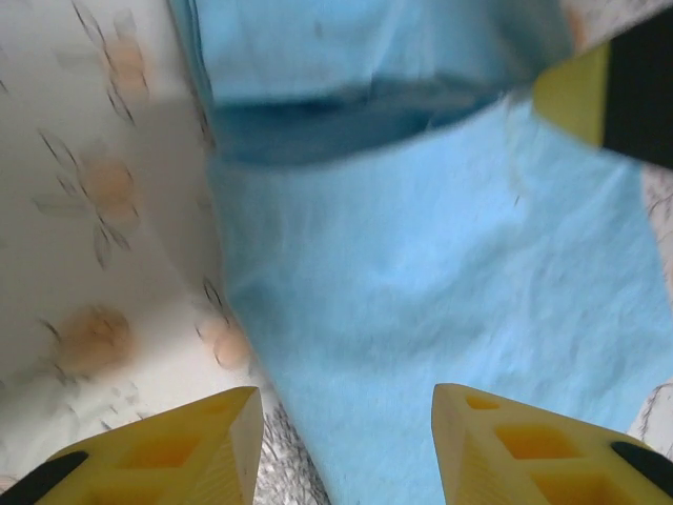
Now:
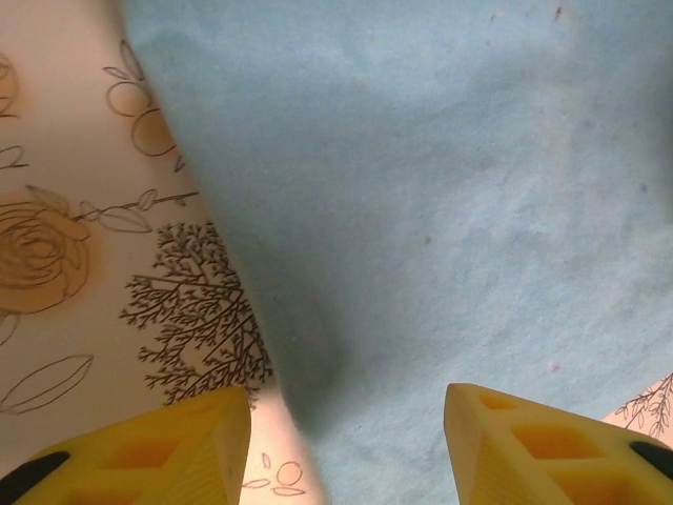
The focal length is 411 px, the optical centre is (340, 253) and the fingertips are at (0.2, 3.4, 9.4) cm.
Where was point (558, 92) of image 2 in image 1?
[521, 252]
